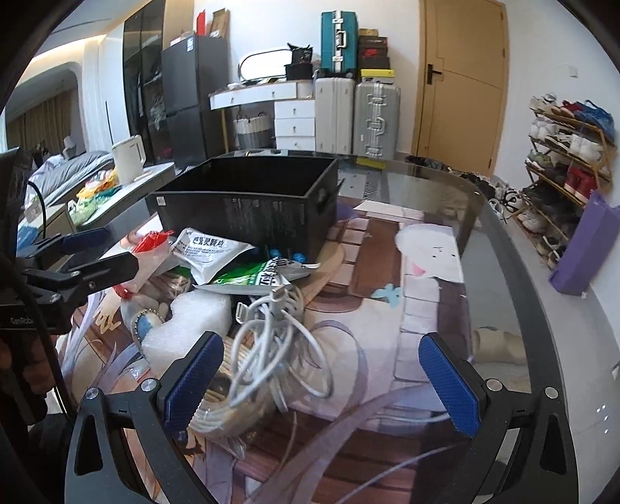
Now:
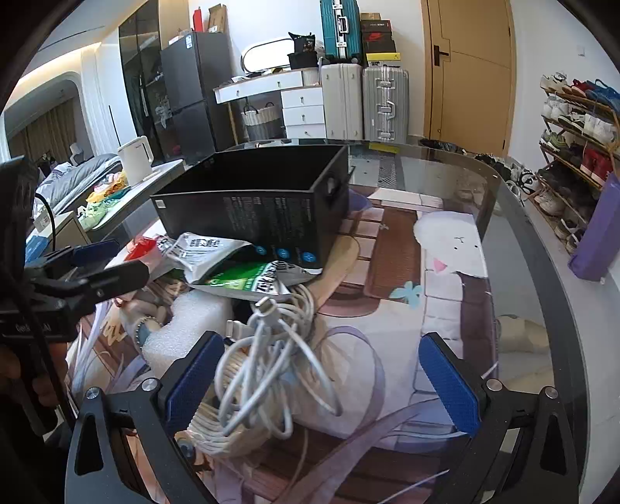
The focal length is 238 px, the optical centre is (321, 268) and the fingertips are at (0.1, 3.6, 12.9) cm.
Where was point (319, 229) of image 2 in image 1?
[310, 233]
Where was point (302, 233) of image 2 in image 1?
[294, 235]
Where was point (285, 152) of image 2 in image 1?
[278, 161]
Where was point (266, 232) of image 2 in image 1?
[261, 233]
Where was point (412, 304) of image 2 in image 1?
[392, 304]
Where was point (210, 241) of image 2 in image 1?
[214, 240]
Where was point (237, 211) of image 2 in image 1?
[236, 212]
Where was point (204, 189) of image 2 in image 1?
[205, 189]
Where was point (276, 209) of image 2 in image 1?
[272, 212]
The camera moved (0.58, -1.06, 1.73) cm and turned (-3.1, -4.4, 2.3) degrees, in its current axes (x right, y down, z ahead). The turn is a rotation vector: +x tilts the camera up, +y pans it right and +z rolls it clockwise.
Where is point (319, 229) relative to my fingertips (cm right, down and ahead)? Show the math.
In image 1: (310, 233)
Lens distortion: small
Without the rotation = (310, 233) rotated by (3.1, 4.4, -2.3) degrees = (327, 220)
Parallax in y = 220 − 229 = -9 px, too small to triangulate
Depth by eye ≈ 17.0 cm
Right of the camera = (x − centre x) × depth / focal length = (319 − 321) × 17.0 / 238 = -0.1 cm
Down from the camera = (y − centre y) × depth / focal length = (229 − 268) × 17.0 / 238 = -2.8 cm
From the fingertips = (right, down, depth) − fingertips = (-0.1, -2.8, 17.0) − (0.1, 3.6, 12.9) = (-0.2, -6.4, 4.1) cm
Between the fingers? no
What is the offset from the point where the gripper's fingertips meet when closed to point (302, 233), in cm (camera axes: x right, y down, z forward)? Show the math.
In image 1: (294, 235)
Lens distortion: small
Without the rotation = (294, 235) rotated by (3.1, 4.4, -2.3) degrees = (311, 223)
Parallax in y = 223 − 233 = -10 px
Pixels from centre = 223 − 268 = -45 px
Depth = (focal length × move down − pixels from centre × move ahead) / parallax = (238 × (-1.06) − (-45) × 1.73) / (-10) = (-252.28 − (-77.85)) / (-10) = -174.43 / (-10) = 17.4 cm
Right of the camera = (x − centre x) × depth / focal length = (302 − 321) × 17.4 / 238 = -1.4 cm
Down from the camera = (y − centre y) × depth / focal length = (233 − 268) × 17.4 / 238 = -2.6 cm
From the fingertips = (right, down, depth) − fingertips = (-1.4, -2.6, 17.4) − (0.1, 3.6, 12.9) = (-1.5, -6.2, 4.5) cm
Between the fingers? no
